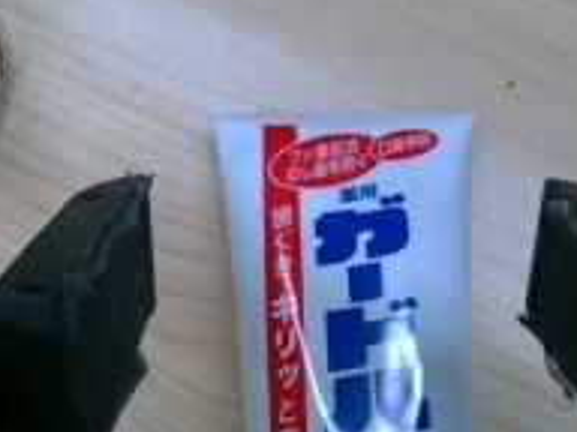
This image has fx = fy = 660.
(1) Estimate the distance between the camera and the toothpaste tube at (362, 337). (Unit: centimetres) Digits only.
Solution: 13
(2) Estimate the distance between the camera and the point at (416, 106). (Unit: centimetres) Digits only.
Solution: 17
(3) Estimate the distance between the camera and the point at (118, 22). (Unit: centimetres) Digits only.
Solution: 17
(4) Estimate the distance between the camera and the point at (320, 298). (Unit: centimetres) Digits only.
Solution: 13
(5) Estimate the distance between the camera and the point at (253, 130). (Unit: centimetres) Digits only.
Solution: 15
(6) Estimate the distance between the camera and the point at (34, 166). (Unit: centimetres) Digits only.
Solution: 16
(7) Checking: how far is the point at (19, 82) from my camera right now? (Unit: centimetres) Digits only.
Solution: 16
